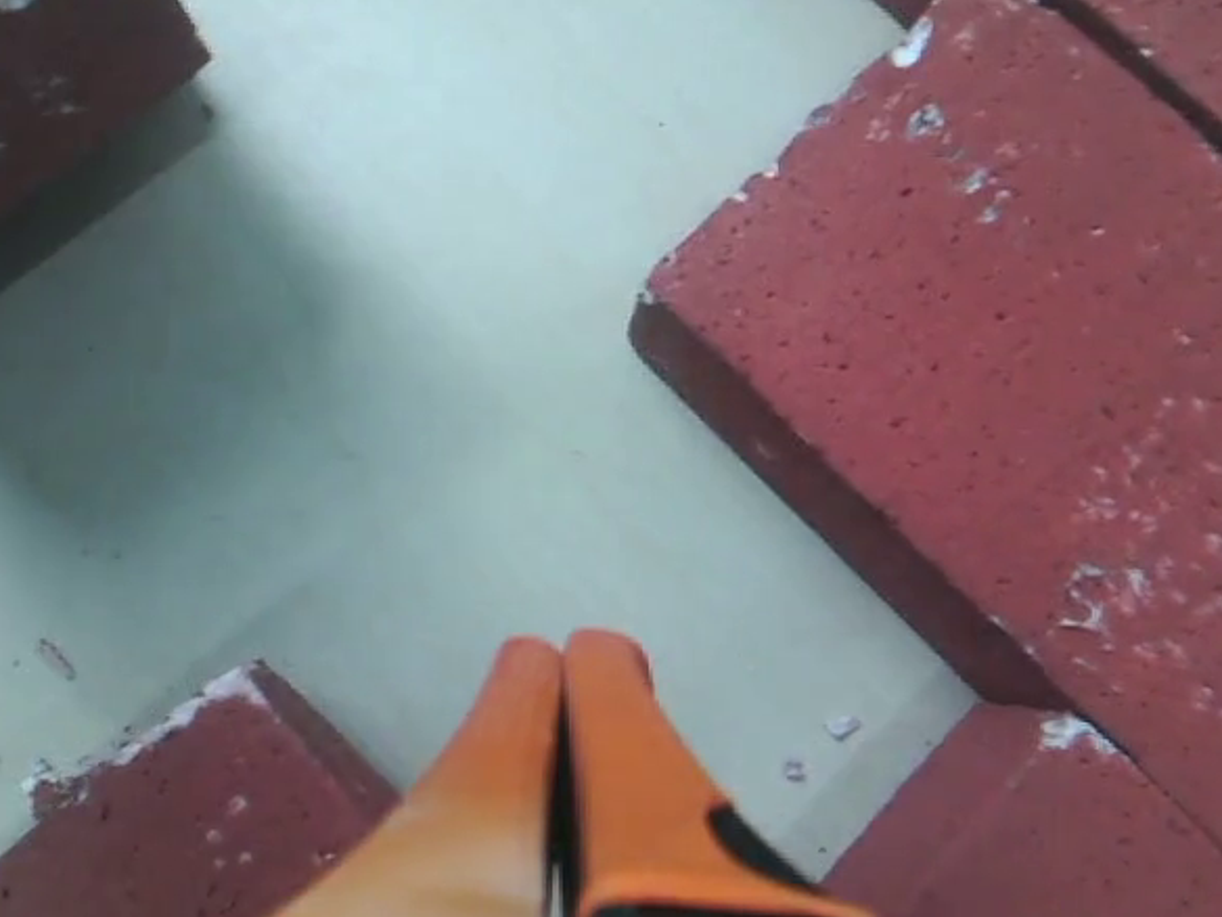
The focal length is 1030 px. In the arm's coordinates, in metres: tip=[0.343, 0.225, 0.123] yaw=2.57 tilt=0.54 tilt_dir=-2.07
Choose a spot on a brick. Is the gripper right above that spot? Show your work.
Brick: pixel (160, 853)
Where the gripper would land: (584, 662)
Offset right in the image: about -0.081 m
Offset up in the image: about -0.034 m
Image right, in the arm's axes = (cos(yaw), sin(yaw)) = (cos(2.57), sin(2.57)) = (-0.841, 0.541)
Image up, in the arm's axes = (-sin(yaw), cos(yaw)) = (-0.541, -0.841)
Move = offset right * image right + offset up * image up = -0.081 * (-0.841, 0.541) + (-0.034) * (-0.541, -0.841) = (0.087, -0.015) m
New position = tip + move = (0.343, 0.225) + (0.087, -0.015) = (0.430, 0.210) m
Length of the move = sqrt(0.087^2 + (-0.015)^2) = 0.088 m
Lined up (within 0.02 m)? 0.088 >= 0.02, so no
